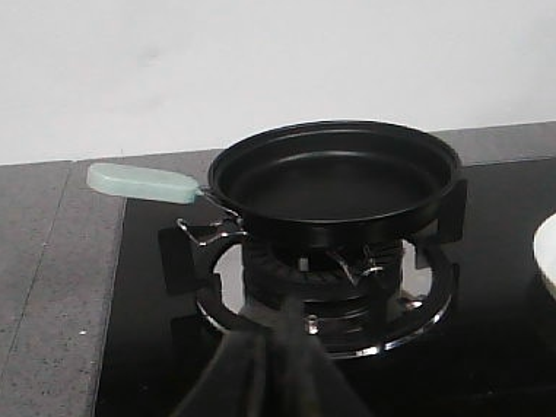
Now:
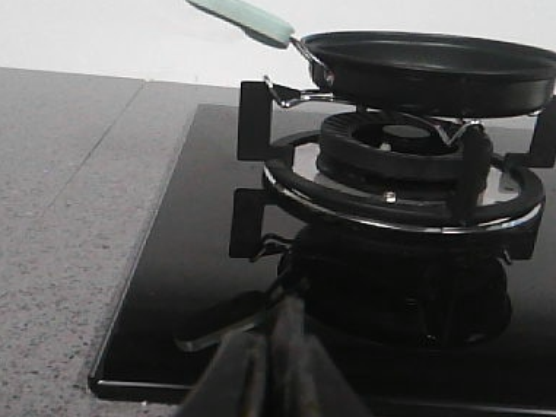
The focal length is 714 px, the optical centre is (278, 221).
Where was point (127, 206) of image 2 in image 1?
[71, 371]
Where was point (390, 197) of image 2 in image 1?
[312, 323]
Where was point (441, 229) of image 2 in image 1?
[361, 352]
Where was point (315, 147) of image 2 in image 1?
[241, 258]
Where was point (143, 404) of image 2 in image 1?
out of view
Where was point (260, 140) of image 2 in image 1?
[186, 276]
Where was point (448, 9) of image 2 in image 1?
[353, 50]
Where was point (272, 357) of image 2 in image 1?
on the gripper
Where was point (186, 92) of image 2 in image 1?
hidden
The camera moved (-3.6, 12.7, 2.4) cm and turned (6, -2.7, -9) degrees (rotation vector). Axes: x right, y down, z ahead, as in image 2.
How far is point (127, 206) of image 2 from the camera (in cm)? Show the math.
Match in image 1: (71, 371)
Lens distortion: small
Corrected for the turn = (71, 371) rotated by (-6, 2.7, 9) degrees = (75, 416)
Disparity in y = 416 - 206 = 210 px
Pixels from centre = 416 - 221 = 195 px
Depth = (focal length * move down - pixels from centre * move ahead) / disparity = (714 * 12.7 - 195 * 2.4) / 210 = (9067.8 - 468) / 210 = 8599.8 / 210 = 41.0 cm
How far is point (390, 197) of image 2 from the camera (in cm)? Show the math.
Match in image 1: (312, 323)
Lens distortion: small
Corrected for the turn = (312, 323) rotated by (-6, 2.7, 9) degrees = (324, 408)
Disparity in y = 408 - 197 = 211 px
Pixels from centre = 408 - 221 = 187 px
Depth = (focal length * move down - pixels from centre * move ahead) / disparity = (714 * 12.7 - 187 * 2.4) / 211 = (9067.8 - 448.8) / 211 = 8619 / 211 = 40.8 cm
